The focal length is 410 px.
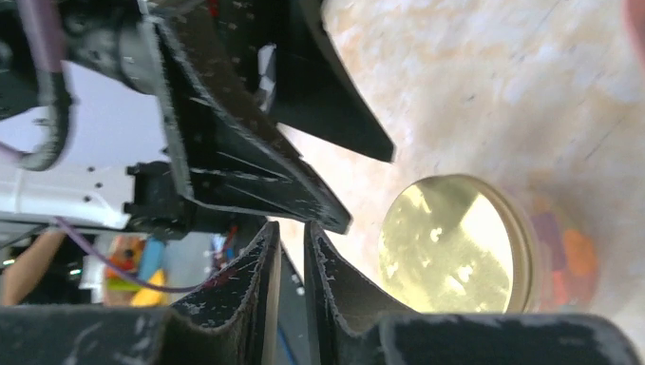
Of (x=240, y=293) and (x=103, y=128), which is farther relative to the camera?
(x=103, y=128)

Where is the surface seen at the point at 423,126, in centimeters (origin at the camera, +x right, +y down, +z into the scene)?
(7.5, -4.2, 31.1)

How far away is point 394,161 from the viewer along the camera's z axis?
33.2 cm

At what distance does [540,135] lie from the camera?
23.7 centimetres

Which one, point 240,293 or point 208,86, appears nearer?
point 240,293

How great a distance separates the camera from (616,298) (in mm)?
198

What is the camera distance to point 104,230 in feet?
1.551

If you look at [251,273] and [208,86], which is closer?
[251,273]

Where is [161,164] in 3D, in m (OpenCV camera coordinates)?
(-0.201, -0.022, 0.500)

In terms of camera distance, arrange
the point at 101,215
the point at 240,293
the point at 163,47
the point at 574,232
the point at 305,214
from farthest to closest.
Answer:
the point at 101,215 > the point at 574,232 > the point at 305,214 > the point at 163,47 > the point at 240,293

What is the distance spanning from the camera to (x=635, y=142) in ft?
0.650

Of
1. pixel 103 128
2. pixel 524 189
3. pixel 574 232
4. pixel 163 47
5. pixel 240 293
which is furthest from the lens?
pixel 103 128

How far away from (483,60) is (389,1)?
4.95 inches

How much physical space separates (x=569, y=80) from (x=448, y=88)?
0.269ft

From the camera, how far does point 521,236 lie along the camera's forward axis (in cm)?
17.3

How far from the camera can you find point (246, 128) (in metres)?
0.166

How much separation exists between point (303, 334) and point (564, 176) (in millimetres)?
279

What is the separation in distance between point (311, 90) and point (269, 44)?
0.109ft

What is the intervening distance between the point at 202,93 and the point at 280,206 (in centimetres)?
6.6

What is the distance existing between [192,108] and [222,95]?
0.053 ft

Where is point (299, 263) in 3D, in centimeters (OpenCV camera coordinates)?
(-2.4, 8.4, 43.1)

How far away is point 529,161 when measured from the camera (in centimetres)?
24.0

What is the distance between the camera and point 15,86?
0.703 feet
